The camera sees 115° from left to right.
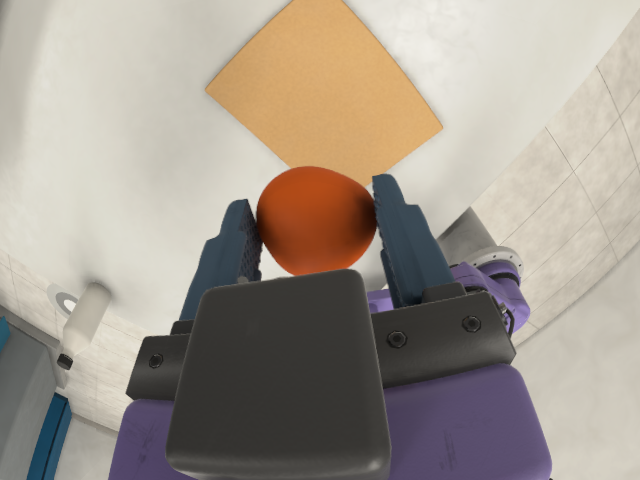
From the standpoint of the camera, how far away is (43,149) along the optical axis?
0.420 metres

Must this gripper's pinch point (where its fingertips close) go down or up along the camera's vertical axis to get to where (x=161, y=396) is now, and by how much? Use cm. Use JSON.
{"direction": "down", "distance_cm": 5.2}

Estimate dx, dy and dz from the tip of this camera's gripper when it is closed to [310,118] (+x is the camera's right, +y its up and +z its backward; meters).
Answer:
(-0.010, 0.155, -0.268)

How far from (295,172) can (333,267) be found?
49 mm

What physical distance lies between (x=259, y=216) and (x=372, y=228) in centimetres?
5.4

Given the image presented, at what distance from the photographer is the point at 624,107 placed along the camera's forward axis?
116.0 cm

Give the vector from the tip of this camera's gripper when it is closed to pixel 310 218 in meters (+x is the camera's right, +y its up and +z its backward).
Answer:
(-0.001, -0.005, 0.019)

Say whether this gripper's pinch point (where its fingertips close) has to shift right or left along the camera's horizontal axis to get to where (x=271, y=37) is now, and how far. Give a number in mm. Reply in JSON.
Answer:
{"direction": "left", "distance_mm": 60}

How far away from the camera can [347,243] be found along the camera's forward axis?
141 mm

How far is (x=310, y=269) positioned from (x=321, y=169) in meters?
0.050

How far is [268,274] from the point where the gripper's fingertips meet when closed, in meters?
0.481

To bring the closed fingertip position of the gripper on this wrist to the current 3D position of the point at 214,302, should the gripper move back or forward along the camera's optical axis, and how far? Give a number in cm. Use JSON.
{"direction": "back", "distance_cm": 10.2}

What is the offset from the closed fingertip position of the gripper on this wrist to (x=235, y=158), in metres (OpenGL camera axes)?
(-0.126, 0.110, -0.310)

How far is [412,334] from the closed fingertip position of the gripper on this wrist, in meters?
0.100

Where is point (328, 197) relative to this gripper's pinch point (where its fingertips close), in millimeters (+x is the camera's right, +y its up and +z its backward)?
(7, 4, 15)

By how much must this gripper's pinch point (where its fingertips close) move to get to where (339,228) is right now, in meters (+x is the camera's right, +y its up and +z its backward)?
(0.012, -0.010, 0.018)

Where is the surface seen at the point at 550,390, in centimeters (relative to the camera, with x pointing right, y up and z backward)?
(202.1, -132.0, -207.2)

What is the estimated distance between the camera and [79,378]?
3.011m

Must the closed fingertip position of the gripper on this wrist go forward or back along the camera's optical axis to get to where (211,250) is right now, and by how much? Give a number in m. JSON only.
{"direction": "back", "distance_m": 0.036}

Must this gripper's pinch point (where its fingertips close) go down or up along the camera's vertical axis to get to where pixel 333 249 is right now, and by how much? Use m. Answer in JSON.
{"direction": "down", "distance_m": 0.019}
